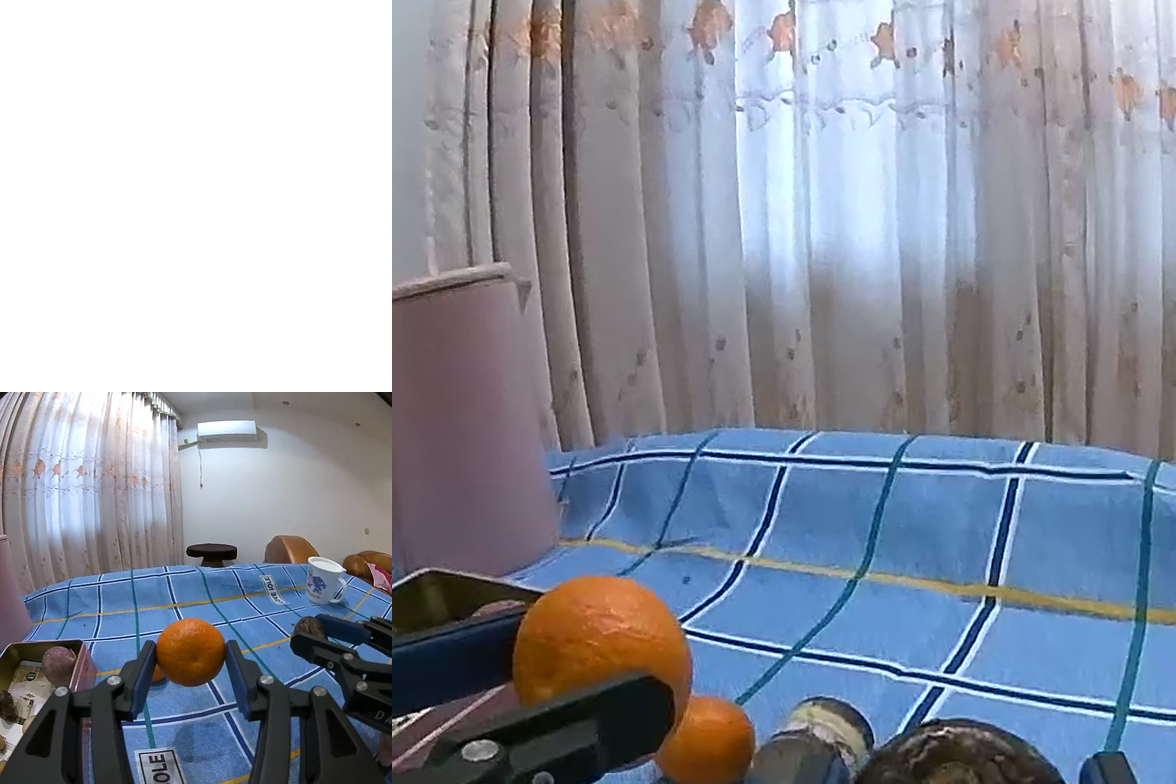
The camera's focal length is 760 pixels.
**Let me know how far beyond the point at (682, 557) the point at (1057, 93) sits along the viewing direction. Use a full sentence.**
Compared with the point at (682, 557), the point at (1057, 93) is farther from the lens by 96.7 centimeters.

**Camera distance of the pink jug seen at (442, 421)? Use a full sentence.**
The distance from the camera to the pink jug seen at (442, 421) is 48.5 centimeters.

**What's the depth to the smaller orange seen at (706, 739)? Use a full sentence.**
The estimated depth of the smaller orange seen at (706, 739) from the camera is 24.1 centimeters.

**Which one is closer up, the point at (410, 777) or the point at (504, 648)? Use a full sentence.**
Between the point at (504, 648) and the point at (410, 777), the nearer to the camera turns out to be the point at (410, 777).

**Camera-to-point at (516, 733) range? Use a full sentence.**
The point at (516, 733) lies at roughly 12.3 centimeters from the camera.

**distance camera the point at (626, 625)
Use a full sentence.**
The point at (626, 625) is at a depth of 15.9 centimeters.

